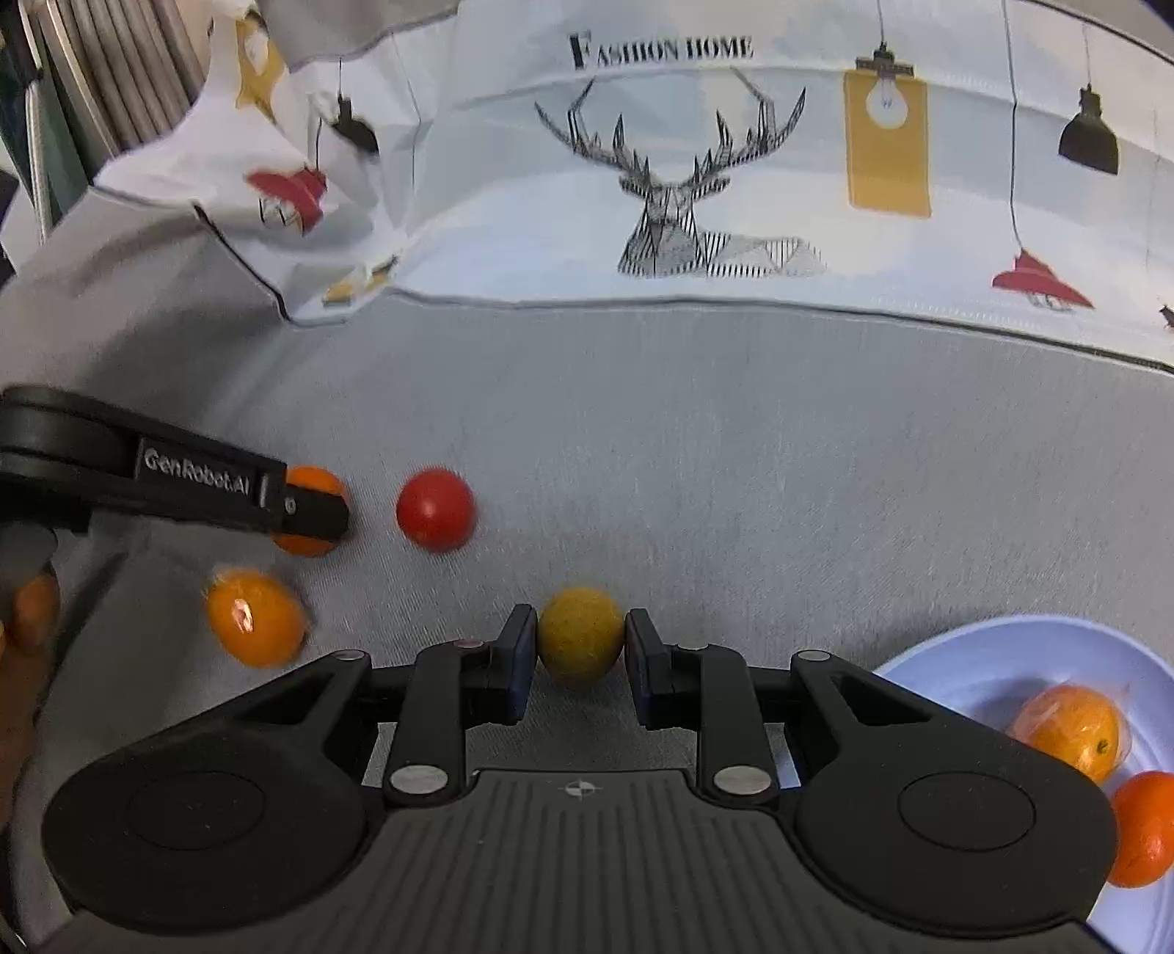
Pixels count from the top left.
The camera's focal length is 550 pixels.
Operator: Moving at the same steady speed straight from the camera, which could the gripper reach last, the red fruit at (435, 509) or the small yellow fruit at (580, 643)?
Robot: the red fruit
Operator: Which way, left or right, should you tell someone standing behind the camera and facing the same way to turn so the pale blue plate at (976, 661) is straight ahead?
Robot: right
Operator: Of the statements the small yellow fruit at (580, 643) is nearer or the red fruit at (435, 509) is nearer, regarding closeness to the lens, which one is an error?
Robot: the red fruit is nearer
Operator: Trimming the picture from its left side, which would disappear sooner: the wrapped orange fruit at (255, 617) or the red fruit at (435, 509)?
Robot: the wrapped orange fruit
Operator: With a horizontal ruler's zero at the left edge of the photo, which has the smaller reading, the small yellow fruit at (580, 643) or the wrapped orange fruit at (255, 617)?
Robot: the wrapped orange fruit
